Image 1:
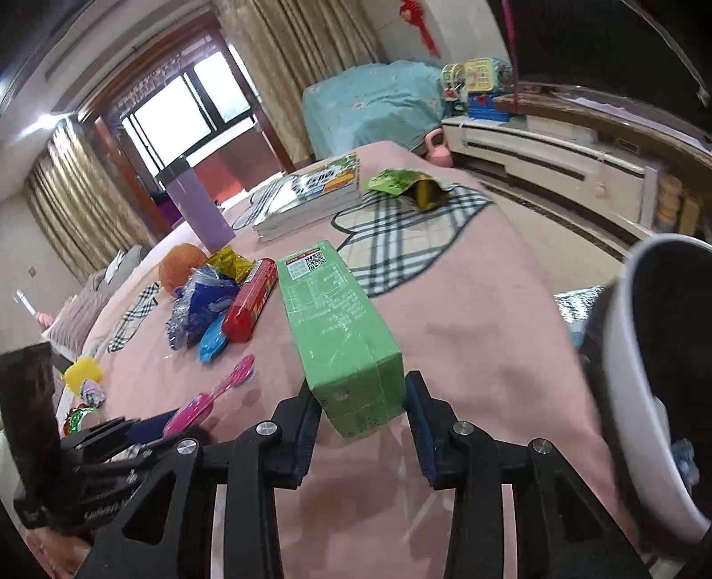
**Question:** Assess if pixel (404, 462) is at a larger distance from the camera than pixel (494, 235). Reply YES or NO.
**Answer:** NO

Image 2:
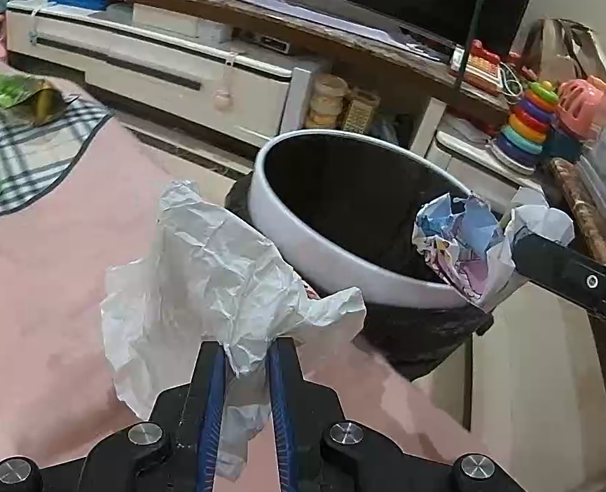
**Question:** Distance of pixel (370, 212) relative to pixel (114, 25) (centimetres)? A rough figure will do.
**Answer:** 113 cm

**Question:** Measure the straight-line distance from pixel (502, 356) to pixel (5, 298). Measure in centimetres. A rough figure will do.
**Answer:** 87 cm

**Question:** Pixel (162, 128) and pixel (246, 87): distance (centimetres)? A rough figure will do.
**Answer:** 33 cm

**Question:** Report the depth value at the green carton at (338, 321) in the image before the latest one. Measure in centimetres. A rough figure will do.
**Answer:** 10 cm

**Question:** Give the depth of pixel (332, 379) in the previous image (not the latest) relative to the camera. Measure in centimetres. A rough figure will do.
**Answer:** 8 cm

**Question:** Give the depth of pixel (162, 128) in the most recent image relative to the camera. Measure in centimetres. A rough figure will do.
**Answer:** 128 cm

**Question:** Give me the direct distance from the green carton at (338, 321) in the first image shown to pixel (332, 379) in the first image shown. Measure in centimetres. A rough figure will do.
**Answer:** 2 cm

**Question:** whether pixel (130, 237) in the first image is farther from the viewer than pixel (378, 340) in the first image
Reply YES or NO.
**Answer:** YES

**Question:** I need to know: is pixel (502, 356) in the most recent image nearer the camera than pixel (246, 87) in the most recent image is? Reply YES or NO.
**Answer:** YES

